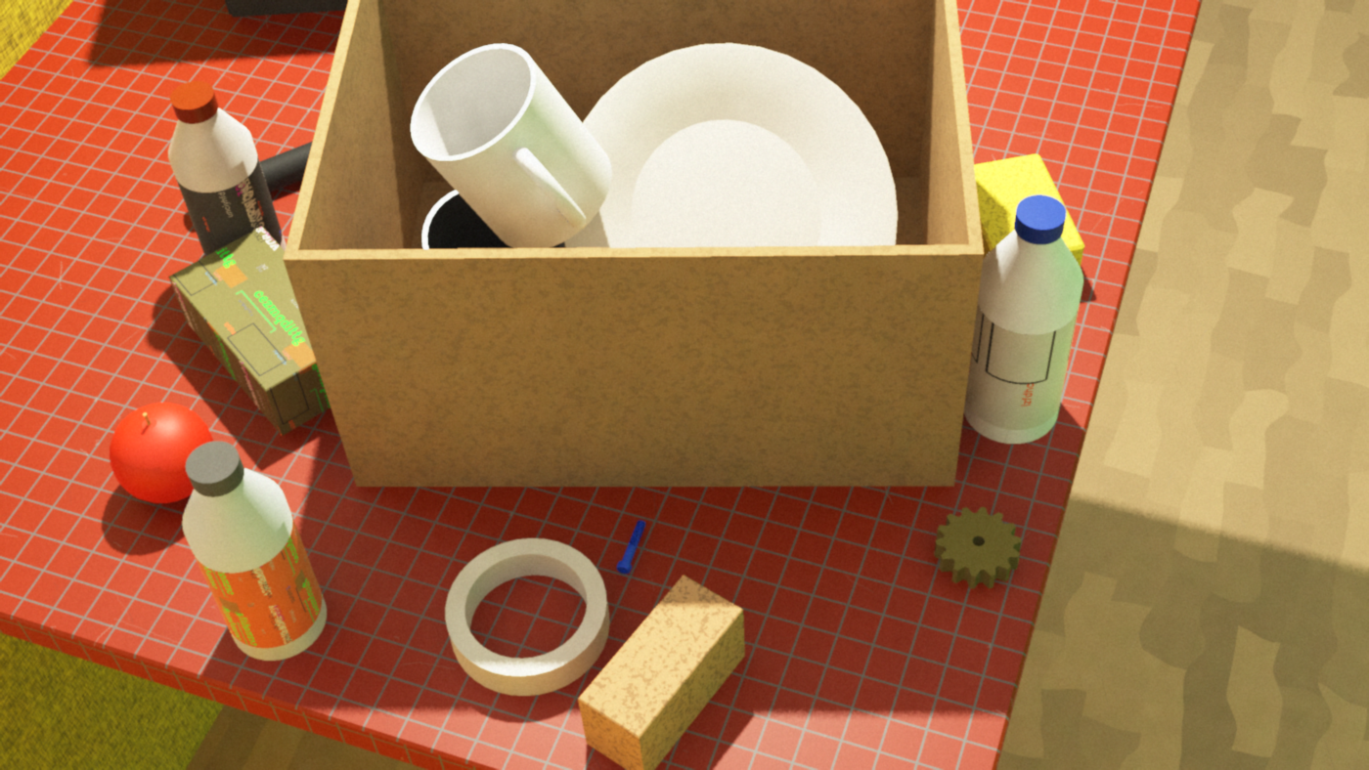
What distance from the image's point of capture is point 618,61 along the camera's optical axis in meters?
1.238

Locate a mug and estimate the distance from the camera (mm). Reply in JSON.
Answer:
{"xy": [522, 165], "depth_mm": 1001}

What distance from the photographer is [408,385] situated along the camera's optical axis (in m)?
1.069

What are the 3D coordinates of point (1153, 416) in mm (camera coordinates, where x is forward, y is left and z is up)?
(2322, -636, -43)

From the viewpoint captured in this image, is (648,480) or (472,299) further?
(648,480)

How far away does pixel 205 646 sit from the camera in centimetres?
107.9

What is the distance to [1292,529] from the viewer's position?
2.196 metres

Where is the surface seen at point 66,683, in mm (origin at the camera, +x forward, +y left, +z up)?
(1761, 635, -307)

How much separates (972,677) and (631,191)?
1.257ft

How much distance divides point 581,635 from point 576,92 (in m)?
0.429

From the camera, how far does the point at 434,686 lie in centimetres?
105.3

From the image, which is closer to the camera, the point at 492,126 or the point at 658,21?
the point at 492,126

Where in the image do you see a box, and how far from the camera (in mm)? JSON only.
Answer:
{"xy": [663, 676], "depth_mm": 987}

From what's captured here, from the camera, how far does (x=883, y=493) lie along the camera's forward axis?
1.130 meters

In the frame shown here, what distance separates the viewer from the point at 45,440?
3.912 feet

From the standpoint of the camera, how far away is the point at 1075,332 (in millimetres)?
1212

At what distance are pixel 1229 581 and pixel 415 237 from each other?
128.1cm

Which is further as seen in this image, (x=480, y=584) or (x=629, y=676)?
(x=480, y=584)

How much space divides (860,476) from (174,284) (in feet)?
1.653
